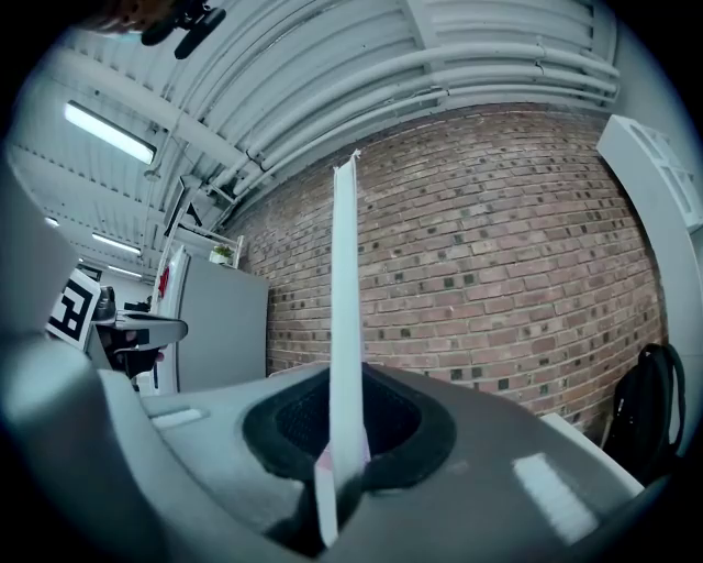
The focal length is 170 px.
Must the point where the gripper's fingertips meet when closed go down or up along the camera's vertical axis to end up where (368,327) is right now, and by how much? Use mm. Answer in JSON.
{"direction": "down", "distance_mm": 155}

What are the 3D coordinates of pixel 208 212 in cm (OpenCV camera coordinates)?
(-182.5, -85.7, 164.2)

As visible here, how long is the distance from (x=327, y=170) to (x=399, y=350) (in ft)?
4.213

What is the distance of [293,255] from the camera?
105.6cm

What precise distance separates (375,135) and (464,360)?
4.885 feet

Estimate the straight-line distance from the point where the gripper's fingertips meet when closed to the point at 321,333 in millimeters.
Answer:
762

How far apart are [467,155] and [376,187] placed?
54.8 cm

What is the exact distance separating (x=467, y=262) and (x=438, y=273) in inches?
4.93

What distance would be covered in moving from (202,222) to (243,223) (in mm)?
858

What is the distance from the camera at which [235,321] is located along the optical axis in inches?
29.90

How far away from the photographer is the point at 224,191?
4.626 ft

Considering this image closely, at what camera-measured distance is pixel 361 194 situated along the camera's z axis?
0.916m

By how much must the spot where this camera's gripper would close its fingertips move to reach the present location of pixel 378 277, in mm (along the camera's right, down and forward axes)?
(130, -64, 643)

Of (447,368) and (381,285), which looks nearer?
(447,368)

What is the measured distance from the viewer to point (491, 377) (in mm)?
447

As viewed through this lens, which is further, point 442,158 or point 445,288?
point 442,158

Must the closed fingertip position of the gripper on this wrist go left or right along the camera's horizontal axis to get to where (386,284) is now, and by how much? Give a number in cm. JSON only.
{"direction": "right", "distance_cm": 16.0}

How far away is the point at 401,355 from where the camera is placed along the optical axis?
62.2 cm

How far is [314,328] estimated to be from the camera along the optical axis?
846mm

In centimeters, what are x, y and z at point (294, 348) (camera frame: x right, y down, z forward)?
(-32.1, 38.5, 87.7)

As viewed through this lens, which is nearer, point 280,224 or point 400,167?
point 400,167

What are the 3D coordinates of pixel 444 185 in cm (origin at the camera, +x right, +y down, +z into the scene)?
(45.9, -46.9, 69.4)

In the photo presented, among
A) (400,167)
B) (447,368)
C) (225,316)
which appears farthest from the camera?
(400,167)

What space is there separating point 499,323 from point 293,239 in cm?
121.2

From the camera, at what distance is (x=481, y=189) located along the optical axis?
0.603 metres

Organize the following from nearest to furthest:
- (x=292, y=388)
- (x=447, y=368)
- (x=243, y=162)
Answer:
(x=292, y=388) → (x=447, y=368) → (x=243, y=162)

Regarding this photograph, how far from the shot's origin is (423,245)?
26.99 inches
